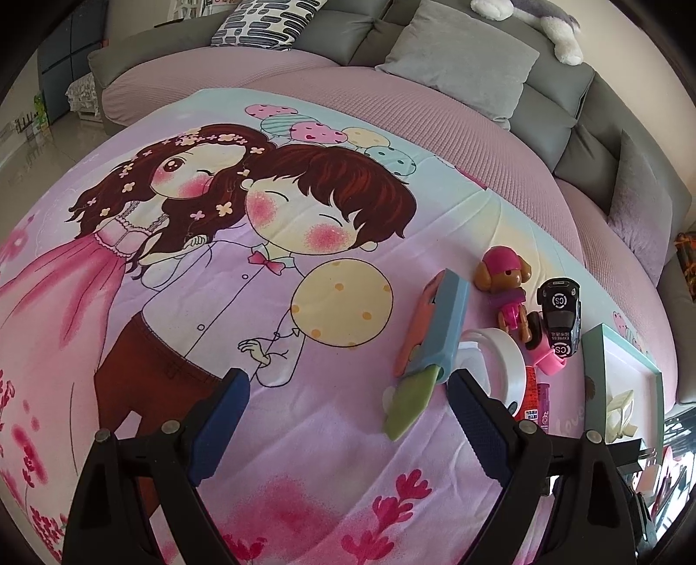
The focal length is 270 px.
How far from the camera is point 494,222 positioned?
0.813 ft

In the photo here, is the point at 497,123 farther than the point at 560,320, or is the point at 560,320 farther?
the point at 497,123

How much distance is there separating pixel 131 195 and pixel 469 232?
12.10 inches

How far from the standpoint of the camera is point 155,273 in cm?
14.2

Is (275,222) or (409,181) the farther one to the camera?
(409,181)

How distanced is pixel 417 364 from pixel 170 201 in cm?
21.1

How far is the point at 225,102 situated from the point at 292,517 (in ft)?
1.41

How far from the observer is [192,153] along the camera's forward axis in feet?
0.63

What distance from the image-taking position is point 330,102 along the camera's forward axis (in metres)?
0.34

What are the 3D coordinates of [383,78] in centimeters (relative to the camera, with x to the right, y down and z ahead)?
(8.8, -53.3, 47.5)

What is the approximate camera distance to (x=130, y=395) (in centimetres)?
10.4

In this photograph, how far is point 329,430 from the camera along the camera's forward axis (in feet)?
0.41

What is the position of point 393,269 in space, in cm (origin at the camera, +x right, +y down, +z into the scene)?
(3.2, -2.1, 18.4)

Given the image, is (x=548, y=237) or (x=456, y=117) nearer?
(x=548, y=237)

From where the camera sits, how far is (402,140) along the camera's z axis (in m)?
0.30

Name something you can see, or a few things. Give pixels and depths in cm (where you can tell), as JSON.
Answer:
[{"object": "plush toy", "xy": [553, 26]}, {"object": "car", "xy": [558, 313], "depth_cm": 14.4}, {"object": "slider toy", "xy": [430, 330], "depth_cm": 13.2}, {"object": "cartoon-print blanket", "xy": [217, 270], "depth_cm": 15.6}]

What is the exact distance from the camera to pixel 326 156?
0.23 m

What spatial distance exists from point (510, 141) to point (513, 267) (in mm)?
539
